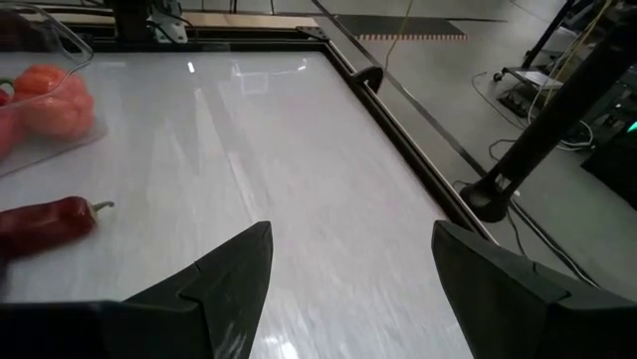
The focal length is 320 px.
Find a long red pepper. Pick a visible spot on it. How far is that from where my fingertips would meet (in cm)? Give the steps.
Where the fingertips would meet: pixel (353, 237), depth ≈ 10.9 cm
Long red pepper: pixel (43, 225), depth ≈ 29.5 cm
Forward = object depth − fingertip depth = 29.5 − 10.9 = 18.6 cm
Right of the fingertips ≈ -26.8 cm
Down from the fingertips ≈ 2.2 cm
Distance = √(forward² + right² + down²) = √(18.6² + (-26.8)² + 2.2²) = 32.7 cm
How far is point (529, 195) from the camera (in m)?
1.943
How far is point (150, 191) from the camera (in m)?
0.380
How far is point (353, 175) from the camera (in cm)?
47.1
